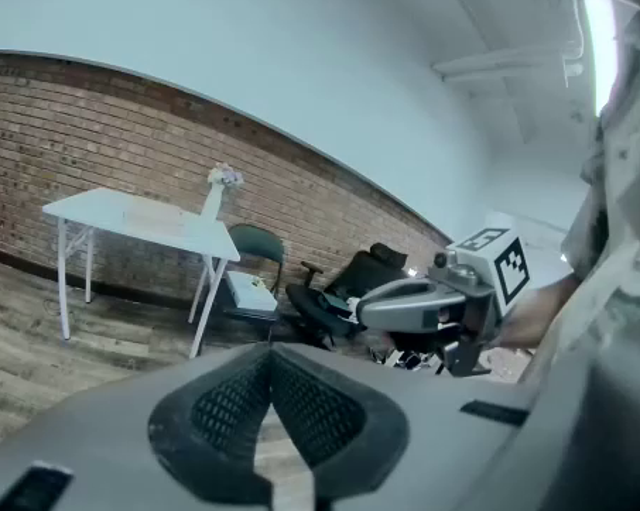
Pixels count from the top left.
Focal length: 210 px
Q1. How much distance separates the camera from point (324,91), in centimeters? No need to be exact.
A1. Estimated at 121 cm.

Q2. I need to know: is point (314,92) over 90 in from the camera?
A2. No.

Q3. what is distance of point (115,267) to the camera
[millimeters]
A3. It's roughly 1027 mm from the lens.

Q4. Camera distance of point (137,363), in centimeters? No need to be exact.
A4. Depth: 84 cm.

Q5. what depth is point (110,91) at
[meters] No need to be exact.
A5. Approximately 0.63 m.

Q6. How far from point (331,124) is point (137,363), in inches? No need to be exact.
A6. Close to 75 in.

